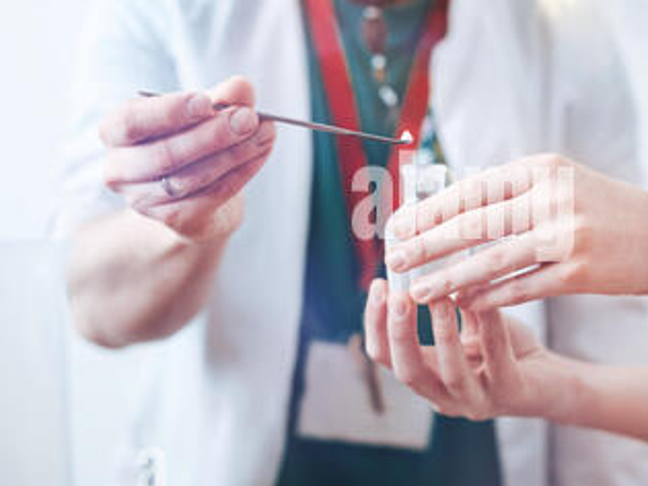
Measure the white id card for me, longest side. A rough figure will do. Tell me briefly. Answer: I'd guess 5 inches.
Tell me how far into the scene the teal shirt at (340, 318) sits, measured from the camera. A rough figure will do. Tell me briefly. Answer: Looks like 39 inches.
